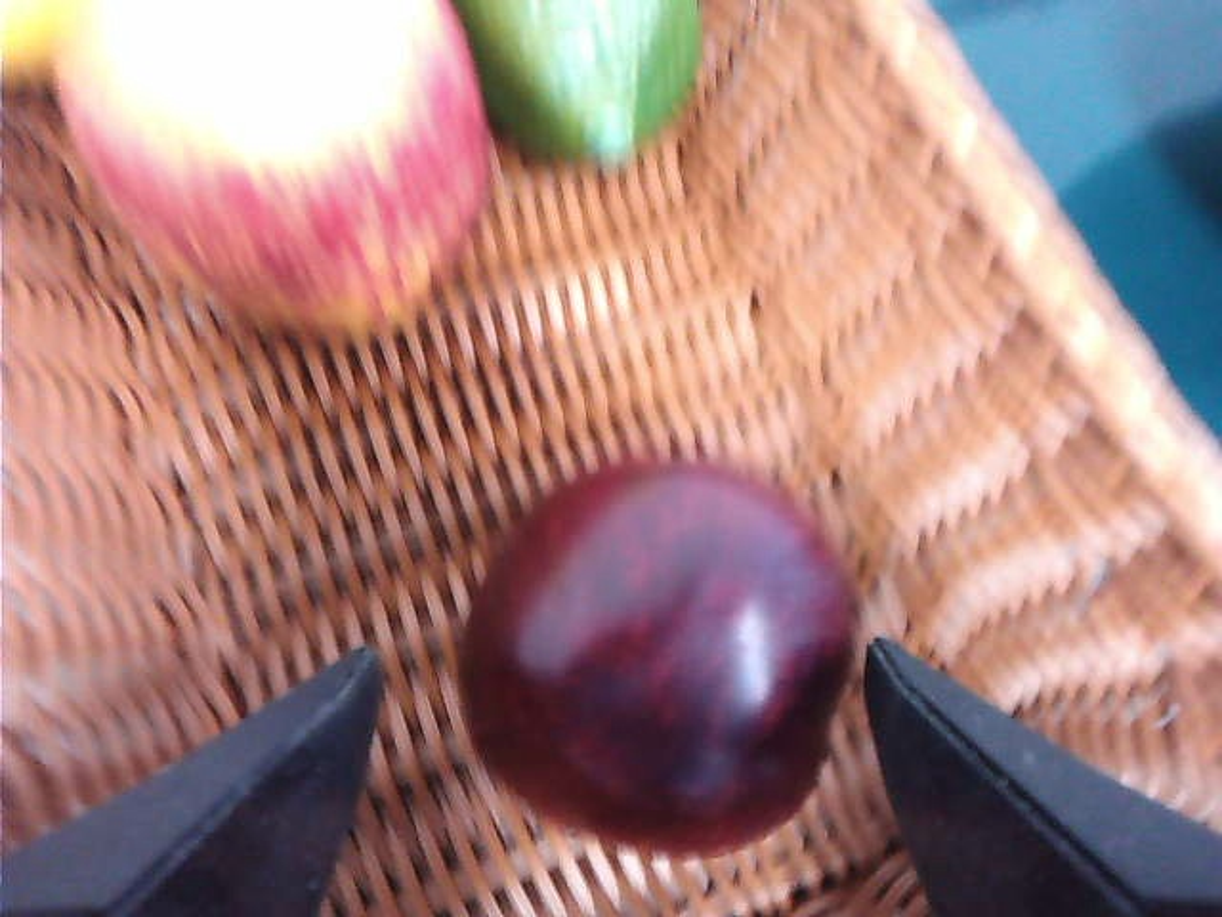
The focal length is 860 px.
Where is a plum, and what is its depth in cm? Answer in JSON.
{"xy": [657, 650], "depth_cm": 11.6}
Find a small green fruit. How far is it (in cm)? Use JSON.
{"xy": [585, 67], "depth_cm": 16.7}
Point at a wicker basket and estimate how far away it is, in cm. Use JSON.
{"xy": [991, 442], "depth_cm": 15.6}
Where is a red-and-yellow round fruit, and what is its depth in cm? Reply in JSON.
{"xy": [279, 153], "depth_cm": 13.6}
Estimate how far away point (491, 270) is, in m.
0.201
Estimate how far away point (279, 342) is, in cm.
19.2
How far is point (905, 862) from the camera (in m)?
0.165
